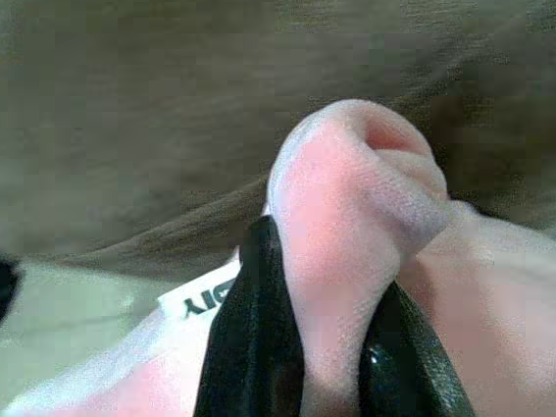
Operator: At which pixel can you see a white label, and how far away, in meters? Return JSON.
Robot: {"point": [200, 298], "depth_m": 0.12}
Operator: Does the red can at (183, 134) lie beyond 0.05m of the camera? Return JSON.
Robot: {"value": null}
